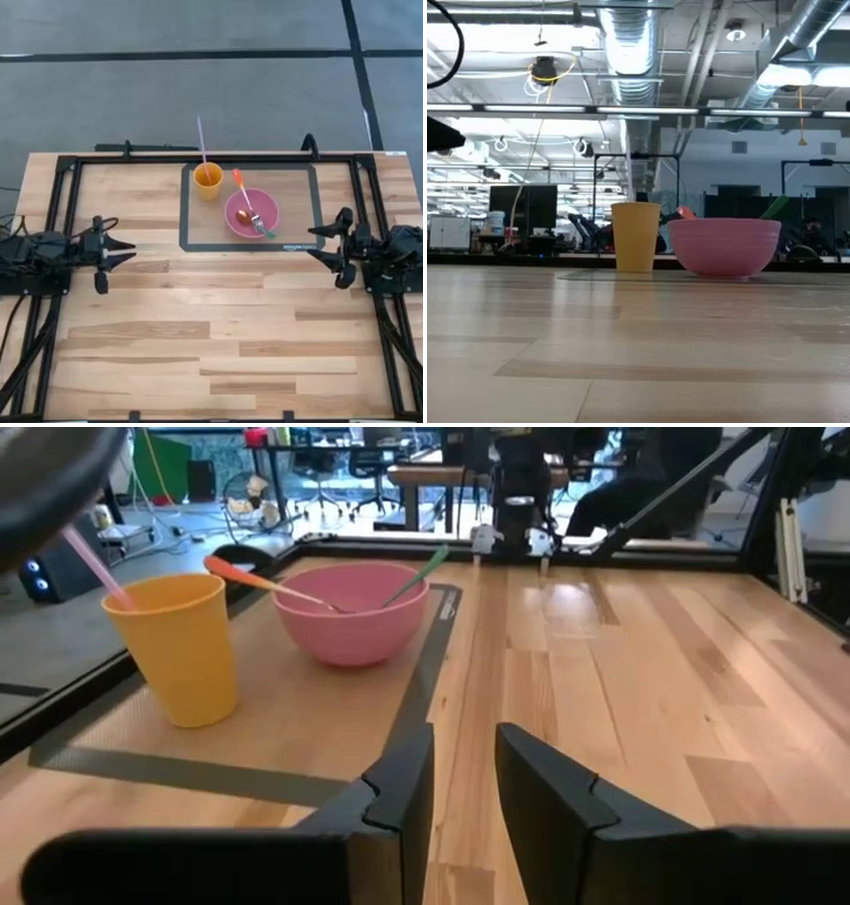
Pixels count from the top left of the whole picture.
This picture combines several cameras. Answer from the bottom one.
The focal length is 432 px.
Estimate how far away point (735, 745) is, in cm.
32.4
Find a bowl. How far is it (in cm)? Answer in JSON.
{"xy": [351, 620], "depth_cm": 36.2}
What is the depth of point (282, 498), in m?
4.512
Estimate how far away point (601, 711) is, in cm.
36.4
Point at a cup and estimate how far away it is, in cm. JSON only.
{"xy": [173, 645], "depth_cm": 30.5}
